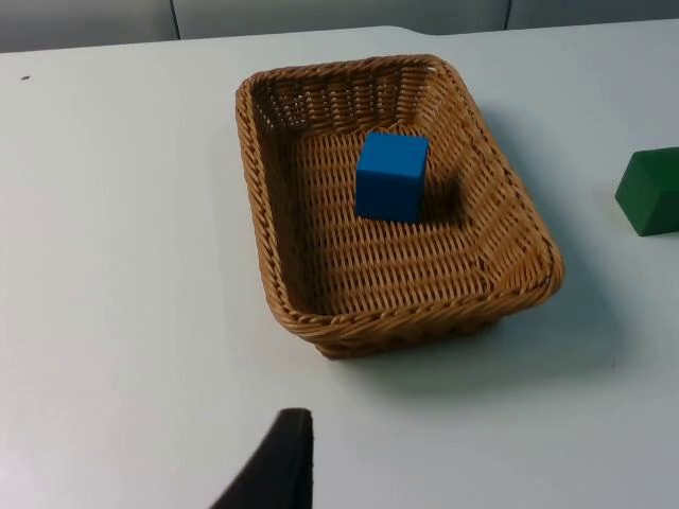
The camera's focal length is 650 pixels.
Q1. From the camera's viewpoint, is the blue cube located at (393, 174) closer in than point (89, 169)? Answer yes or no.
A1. Yes.

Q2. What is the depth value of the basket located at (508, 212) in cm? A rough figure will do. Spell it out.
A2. Forty-eight centimetres.

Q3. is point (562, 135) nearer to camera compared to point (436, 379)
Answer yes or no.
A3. No.

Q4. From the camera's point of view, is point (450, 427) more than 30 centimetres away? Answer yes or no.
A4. Yes.

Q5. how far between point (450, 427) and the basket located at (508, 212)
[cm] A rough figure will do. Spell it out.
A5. Sixteen centimetres.

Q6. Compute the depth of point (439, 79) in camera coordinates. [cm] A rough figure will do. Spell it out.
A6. Fifty-nine centimetres.

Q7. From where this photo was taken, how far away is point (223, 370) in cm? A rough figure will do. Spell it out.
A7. Forty-six centimetres.

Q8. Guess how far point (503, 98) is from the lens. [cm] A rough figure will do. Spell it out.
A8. Sixty-seven centimetres.

